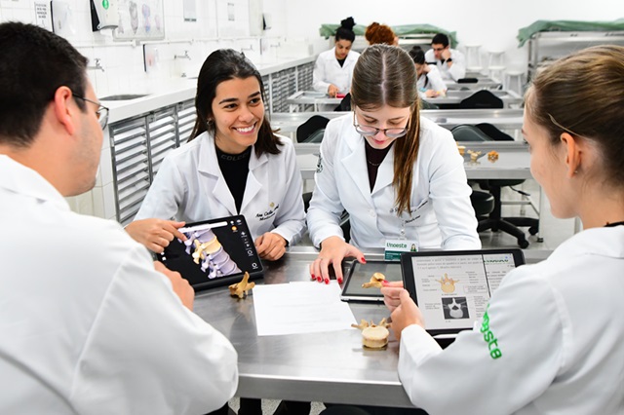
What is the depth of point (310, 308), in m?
1.53
